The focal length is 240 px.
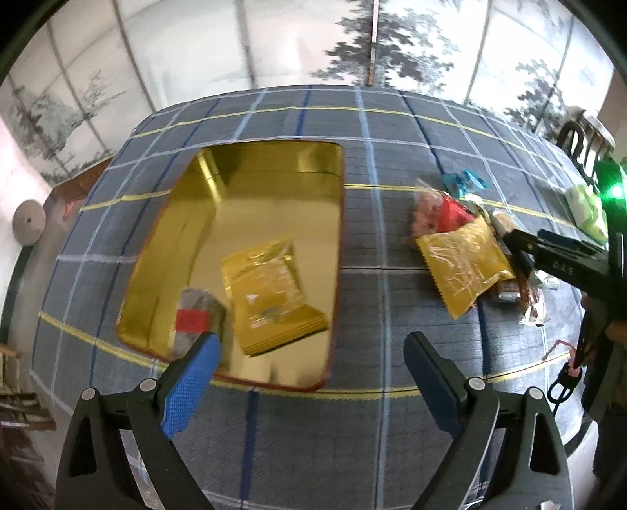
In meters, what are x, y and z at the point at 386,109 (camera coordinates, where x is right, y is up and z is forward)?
(0.138, 0.294, 0.368)

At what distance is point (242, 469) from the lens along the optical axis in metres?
0.136

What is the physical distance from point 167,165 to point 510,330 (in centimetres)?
51.0

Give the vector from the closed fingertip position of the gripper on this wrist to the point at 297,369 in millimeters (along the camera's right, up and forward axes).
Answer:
(-12, -47, 48)

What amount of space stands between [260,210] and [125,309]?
6.75 inches

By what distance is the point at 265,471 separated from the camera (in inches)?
5.38

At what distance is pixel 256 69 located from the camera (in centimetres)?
72.4

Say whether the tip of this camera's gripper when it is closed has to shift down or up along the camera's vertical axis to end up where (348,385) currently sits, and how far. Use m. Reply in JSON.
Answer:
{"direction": "down", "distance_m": 0.058}

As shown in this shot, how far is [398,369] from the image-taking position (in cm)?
17.4

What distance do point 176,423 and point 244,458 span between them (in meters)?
0.129

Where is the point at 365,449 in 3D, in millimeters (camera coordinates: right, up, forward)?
(41, -141, 144)

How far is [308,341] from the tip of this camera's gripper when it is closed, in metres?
0.064

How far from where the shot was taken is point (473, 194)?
0.864 ft

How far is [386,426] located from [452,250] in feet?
0.500

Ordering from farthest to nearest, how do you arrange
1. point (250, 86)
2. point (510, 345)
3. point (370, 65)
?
1. point (250, 86)
2. point (370, 65)
3. point (510, 345)

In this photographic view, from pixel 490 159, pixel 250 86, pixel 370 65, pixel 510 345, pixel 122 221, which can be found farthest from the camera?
pixel 250 86

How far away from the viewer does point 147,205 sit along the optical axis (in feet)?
0.900

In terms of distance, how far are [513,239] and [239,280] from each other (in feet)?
0.896

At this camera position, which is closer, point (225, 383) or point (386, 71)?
point (225, 383)

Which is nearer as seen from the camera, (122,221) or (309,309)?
(309,309)

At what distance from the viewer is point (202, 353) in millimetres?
88

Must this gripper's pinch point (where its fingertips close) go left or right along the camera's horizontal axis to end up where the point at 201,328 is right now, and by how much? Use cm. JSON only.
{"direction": "left", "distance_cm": 8.1}

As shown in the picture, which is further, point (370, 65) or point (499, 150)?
point (370, 65)

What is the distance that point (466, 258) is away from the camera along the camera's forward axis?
17.2 cm

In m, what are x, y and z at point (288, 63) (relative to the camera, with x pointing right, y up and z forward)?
(-0.096, 0.807, 0.702)

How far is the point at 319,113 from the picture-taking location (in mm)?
360

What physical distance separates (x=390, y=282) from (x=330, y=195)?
4.59 inches
